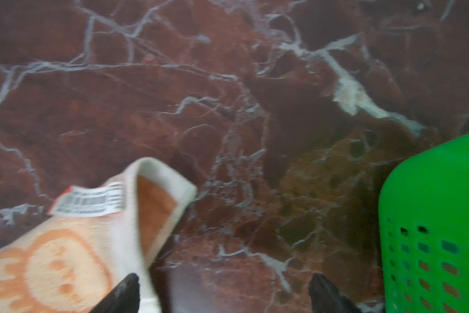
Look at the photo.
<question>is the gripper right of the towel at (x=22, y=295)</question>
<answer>yes</answer>
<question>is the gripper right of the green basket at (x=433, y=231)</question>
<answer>no</answer>
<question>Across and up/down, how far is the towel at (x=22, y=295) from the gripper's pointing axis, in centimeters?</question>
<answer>left: 11.1 centimeters / down: 2.2 centimeters</answer>
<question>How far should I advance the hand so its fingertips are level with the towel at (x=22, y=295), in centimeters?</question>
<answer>approximately 1.0 centimeters</answer>
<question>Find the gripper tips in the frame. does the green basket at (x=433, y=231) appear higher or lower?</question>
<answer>higher</answer>
